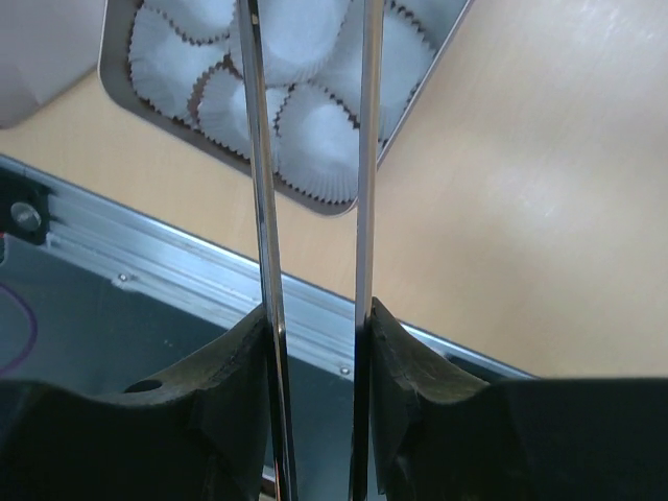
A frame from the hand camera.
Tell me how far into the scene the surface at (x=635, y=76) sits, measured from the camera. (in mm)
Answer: 240 millimeters
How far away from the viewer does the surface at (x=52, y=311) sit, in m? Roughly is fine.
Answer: 0.47 meters
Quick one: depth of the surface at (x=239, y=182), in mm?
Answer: 334 millimeters
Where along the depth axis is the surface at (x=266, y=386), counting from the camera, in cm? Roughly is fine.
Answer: 12 centimeters
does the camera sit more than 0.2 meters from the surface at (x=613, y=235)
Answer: yes
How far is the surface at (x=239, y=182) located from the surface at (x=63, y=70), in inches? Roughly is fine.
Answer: 6 inches
